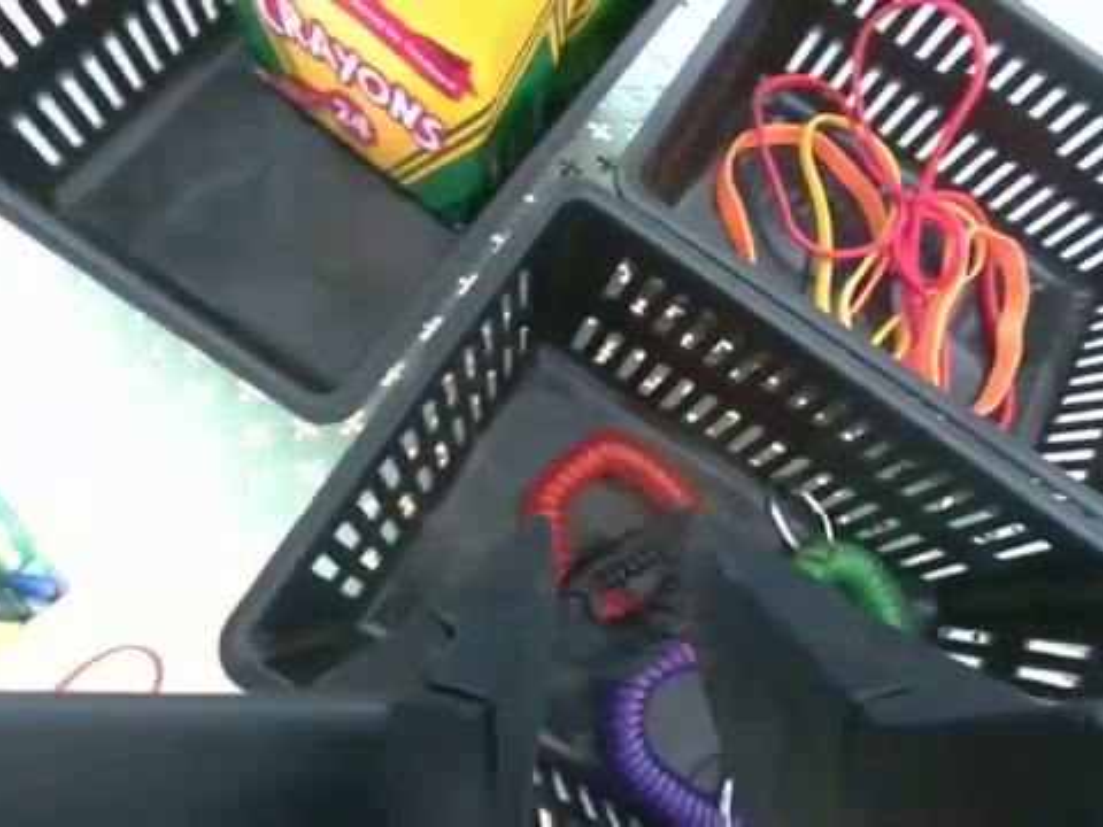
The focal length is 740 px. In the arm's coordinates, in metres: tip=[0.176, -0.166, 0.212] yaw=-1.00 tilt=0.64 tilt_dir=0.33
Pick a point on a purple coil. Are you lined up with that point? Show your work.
Purple coil: pixel (658, 789)
Where the gripper would land if lowered vertically: (496, 592)
Error right in the picture ~ 0.024 m
Error up in the picture ~ -0.048 m
Picture right, in the arm's axes = (cos(yaw), sin(yaw)) = (cos(-1.00), sin(-1.00)) = (0.540, -0.841)
Picture up, in the arm's axes = (-sin(yaw), cos(yaw)) = (0.841, 0.540)
Move = error right * picture right + error up * picture up = 0.024 * (0.540, -0.841) + (-0.048) * (0.841, 0.540) = (-0.027, -0.046) m
New position = tip + move = (0.176, -0.166) + (-0.027, -0.046) = (0.149, -0.212) m
Distance to move = sqrt((-0.027)**2 + (-0.046)**2) = 0.053 m
Lined up (within 0.02 m)? 0.053 >= 0.02, so no
